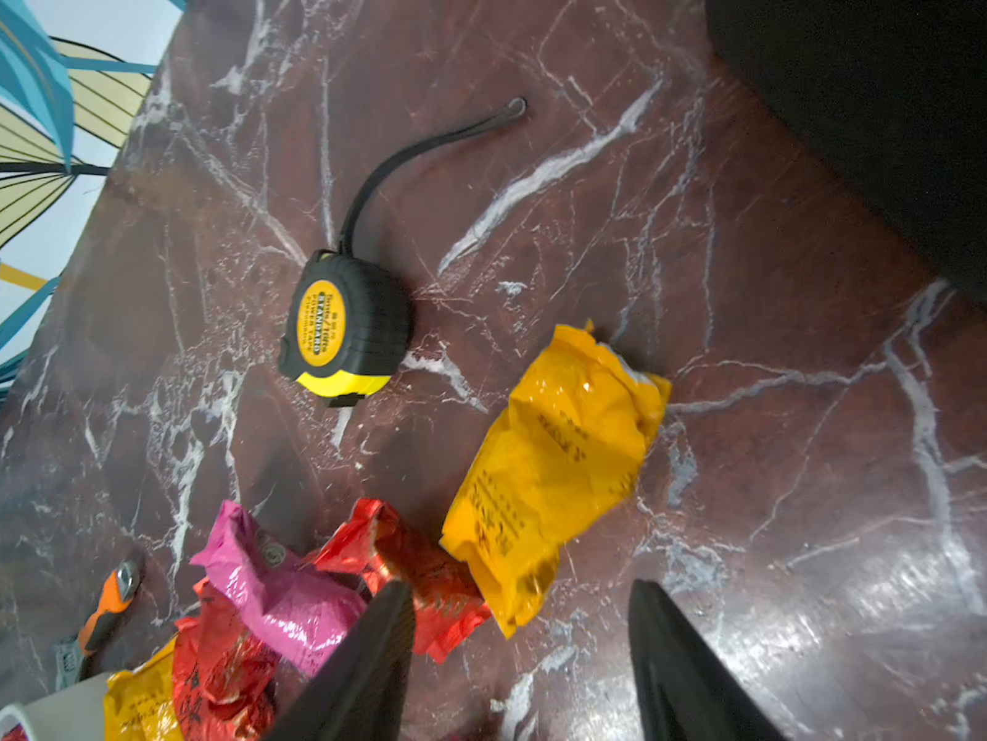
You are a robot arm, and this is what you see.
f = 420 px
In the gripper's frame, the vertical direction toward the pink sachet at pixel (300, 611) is down.
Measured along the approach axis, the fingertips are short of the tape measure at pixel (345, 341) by 122 mm.
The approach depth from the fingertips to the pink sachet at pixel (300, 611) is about 75 mm.
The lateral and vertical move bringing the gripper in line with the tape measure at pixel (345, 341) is 85 mm left and 7 mm up.
